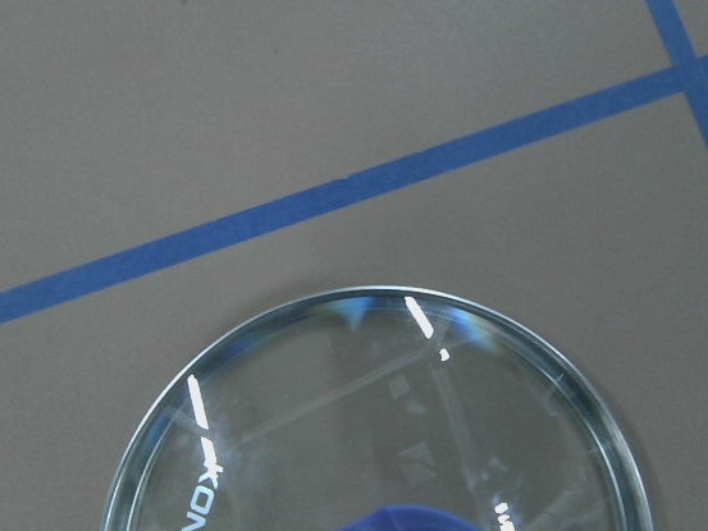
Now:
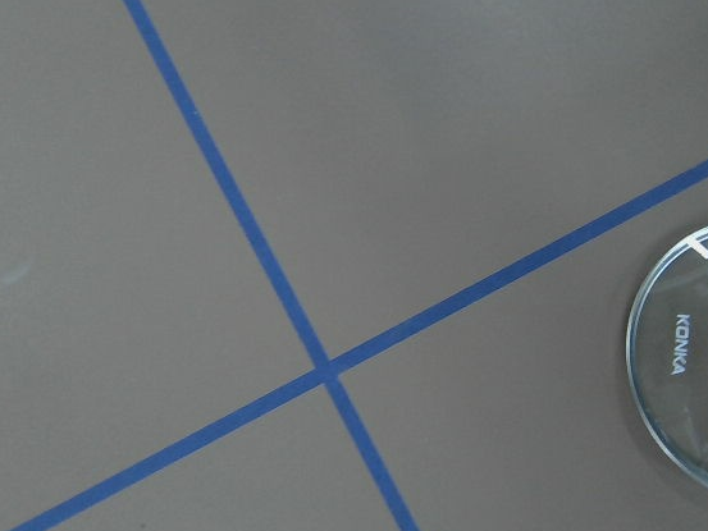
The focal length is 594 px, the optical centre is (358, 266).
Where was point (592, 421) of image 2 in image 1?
out of view
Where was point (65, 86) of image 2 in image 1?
out of view
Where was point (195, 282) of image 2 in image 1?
out of view
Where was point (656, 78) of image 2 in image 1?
[314, 5]
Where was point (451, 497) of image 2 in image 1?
out of view
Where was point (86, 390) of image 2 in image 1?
out of view
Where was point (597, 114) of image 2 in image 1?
[190, 53]
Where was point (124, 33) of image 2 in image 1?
out of view
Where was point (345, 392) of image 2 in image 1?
out of view
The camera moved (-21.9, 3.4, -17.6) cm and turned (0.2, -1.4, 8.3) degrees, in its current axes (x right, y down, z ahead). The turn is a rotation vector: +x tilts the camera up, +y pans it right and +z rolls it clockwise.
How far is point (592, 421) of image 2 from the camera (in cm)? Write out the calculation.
Same point in image 1: out of view, so can't triangulate
Estimated depth ≈ 36.6 cm
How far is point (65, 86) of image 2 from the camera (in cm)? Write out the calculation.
Same point in image 1: out of view, so can't triangulate
Estimated depth ≈ 38.2 cm
